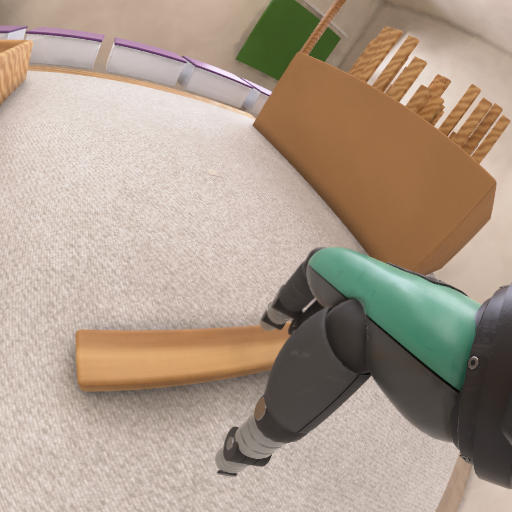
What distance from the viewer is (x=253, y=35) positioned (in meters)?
1.835

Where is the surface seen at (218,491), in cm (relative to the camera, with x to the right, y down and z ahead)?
(-3.2, 20.4, 16.1)

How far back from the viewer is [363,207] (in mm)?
674

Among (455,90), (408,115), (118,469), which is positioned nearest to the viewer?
(118,469)

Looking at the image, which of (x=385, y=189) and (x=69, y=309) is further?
(x=385, y=189)

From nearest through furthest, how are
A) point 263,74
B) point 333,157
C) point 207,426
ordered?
1. point 207,426
2. point 333,157
3. point 263,74

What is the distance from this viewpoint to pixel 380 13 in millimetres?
1951

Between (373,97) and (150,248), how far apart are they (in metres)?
0.715

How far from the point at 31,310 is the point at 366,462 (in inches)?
16.29

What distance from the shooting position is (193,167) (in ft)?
1.696

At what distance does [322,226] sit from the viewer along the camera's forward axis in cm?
63.4

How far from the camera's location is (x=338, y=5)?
4.081 ft

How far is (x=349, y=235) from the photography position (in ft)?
2.268

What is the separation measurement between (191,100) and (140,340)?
3.267ft

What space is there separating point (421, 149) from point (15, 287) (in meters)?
0.798

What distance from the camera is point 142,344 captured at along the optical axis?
20.3 cm

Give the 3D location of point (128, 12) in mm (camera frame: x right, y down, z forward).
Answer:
(-1030, -1966, 1289)

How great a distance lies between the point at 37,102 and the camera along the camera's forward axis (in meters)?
0.400

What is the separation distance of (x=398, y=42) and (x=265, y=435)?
11.144 ft

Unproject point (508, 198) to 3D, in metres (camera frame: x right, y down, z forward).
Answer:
(2.049, -0.467, 1.397)

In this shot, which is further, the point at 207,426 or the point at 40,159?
the point at 40,159

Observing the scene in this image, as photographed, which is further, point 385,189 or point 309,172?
point 309,172

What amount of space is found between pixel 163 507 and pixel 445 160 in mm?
766
